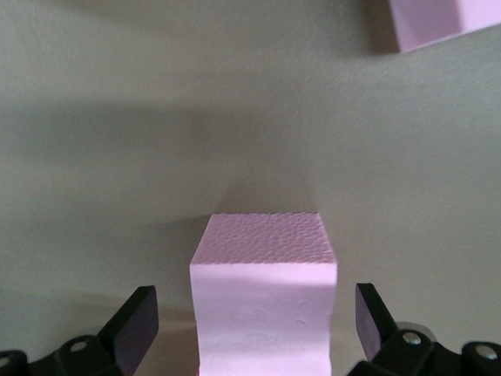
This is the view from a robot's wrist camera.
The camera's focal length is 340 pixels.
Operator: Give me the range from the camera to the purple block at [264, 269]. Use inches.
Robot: 5.0 inches from the camera.
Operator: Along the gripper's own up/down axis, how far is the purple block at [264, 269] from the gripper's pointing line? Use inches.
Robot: Offset is 1.0 inches up.
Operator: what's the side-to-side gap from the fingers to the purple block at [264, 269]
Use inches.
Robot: From here, 0.2 inches right.
